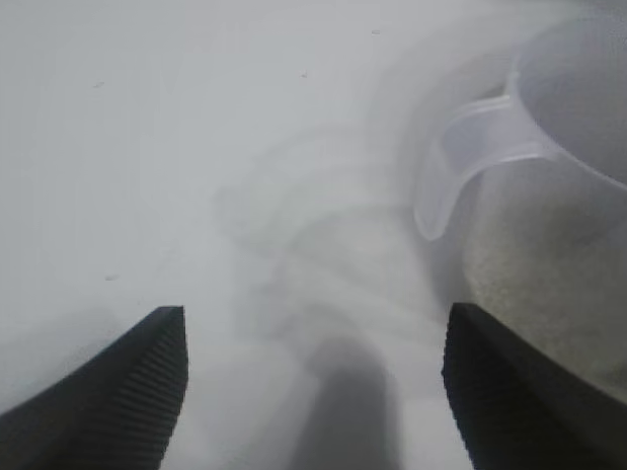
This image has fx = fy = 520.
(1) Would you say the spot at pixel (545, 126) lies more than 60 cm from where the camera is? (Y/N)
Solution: N
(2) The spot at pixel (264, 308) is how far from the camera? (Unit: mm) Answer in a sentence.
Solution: The spot at pixel (264, 308) sits 175 mm from the camera.
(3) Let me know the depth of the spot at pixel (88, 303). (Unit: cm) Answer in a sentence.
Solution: Looking through the camera, the spot at pixel (88, 303) is about 17.7 cm away.
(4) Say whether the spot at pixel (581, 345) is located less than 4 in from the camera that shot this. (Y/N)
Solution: N
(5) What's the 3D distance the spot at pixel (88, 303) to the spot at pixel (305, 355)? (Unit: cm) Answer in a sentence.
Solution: The segment joining the spot at pixel (88, 303) and the spot at pixel (305, 355) has a length of 7.5 cm.
